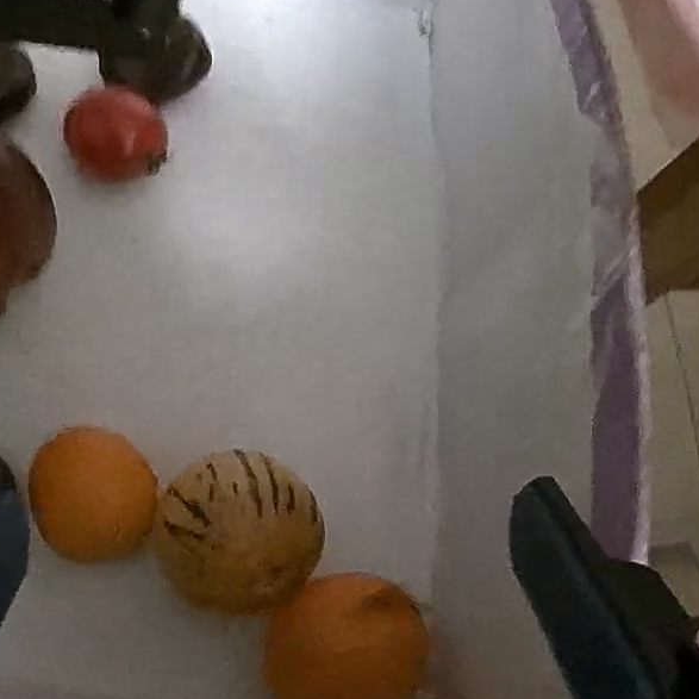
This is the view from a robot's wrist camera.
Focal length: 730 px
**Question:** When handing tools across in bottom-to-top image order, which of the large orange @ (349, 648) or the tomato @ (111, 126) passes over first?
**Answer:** The large orange

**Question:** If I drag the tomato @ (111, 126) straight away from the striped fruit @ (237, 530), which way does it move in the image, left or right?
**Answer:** Left

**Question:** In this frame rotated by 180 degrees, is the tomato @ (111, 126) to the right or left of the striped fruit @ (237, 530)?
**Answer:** Right

